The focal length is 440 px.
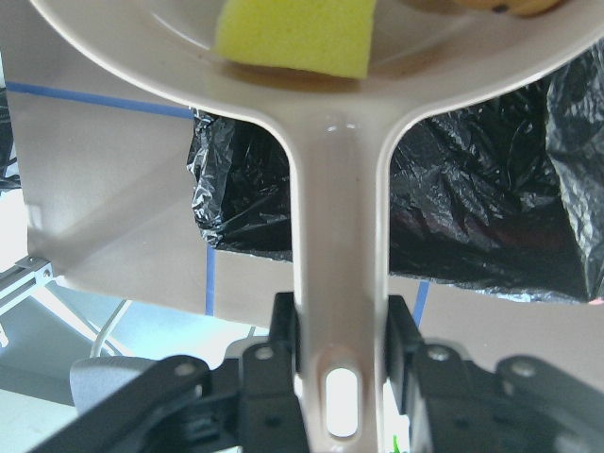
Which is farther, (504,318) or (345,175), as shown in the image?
(504,318)

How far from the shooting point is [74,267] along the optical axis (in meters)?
0.577

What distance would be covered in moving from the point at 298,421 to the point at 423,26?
14.1 centimetres

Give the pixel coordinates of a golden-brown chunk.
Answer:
(499,7)

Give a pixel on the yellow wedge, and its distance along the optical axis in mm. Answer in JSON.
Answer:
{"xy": [297, 38], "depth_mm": 141}

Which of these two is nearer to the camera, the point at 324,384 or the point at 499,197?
the point at 324,384

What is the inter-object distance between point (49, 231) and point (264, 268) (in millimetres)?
285

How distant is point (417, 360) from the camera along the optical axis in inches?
4.16

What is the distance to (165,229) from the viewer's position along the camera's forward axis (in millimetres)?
520

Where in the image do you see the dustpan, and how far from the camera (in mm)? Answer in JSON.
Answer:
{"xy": [341, 236], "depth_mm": 132}

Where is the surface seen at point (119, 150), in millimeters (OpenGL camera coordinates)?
(-206, 82, -481)

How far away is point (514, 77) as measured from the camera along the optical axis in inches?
4.86

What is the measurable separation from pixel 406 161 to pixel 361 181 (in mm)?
258

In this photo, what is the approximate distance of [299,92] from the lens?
0.139 meters

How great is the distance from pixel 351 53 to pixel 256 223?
283 millimetres

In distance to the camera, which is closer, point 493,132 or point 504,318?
point 493,132

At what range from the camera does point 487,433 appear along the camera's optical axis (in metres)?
0.079

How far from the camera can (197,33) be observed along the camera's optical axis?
0.162 meters

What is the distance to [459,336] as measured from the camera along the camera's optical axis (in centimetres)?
50.9

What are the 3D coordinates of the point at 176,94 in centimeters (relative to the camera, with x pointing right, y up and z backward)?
(-3.8, 3.8, -12.8)
